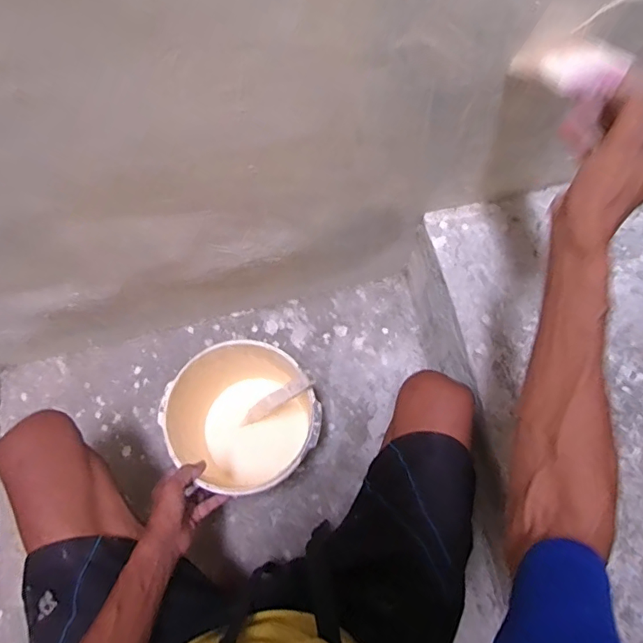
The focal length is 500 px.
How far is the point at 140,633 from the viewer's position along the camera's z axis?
507 mm

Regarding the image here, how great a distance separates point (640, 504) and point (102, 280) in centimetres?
74.7

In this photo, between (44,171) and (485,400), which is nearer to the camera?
(44,171)

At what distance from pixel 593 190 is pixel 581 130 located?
0.283 ft

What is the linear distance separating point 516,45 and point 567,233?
0.20 meters

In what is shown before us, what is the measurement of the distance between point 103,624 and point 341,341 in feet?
1.83

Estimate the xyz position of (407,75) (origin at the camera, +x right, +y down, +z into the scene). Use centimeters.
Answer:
(8.0, -22.8, 46.0)

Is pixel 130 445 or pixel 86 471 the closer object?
pixel 86 471

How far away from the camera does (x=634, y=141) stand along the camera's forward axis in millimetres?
360

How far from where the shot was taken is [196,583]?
0.62m

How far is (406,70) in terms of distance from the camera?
1.488 ft

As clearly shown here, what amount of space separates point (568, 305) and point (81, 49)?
421 mm

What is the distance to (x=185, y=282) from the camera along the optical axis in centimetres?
74.9

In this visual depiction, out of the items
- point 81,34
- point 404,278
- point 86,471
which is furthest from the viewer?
point 404,278

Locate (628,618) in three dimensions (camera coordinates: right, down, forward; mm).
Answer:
(342, 331, 551)

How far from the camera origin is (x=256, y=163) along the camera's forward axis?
0.53m

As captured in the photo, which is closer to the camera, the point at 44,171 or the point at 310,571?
the point at 44,171

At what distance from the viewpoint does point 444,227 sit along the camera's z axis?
0.71 m

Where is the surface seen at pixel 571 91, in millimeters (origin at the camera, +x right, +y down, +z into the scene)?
(209, -193, 415)

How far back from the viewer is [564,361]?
0.38 meters

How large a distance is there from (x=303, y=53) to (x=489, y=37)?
168 mm

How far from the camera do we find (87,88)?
40.8 cm

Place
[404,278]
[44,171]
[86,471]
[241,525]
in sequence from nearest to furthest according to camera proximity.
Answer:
1. [44,171]
2. [86,471]
3. [241,525]
4. [404,278]
